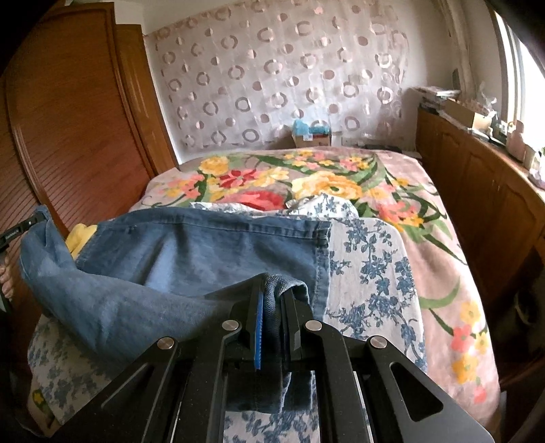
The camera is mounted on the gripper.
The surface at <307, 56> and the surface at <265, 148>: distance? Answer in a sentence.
The surface at <265, 148> lies at a distance from the surface at <307, 56> of about 102.7 cm.
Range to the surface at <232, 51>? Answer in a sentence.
The distance from the camera to the surface at <232, 51> is 137.5 cm.
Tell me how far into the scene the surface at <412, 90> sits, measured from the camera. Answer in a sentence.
Along the camera's viewing axis, the surface at <412, 90> is 130.5 cm out.
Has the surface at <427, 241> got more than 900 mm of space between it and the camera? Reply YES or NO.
NO
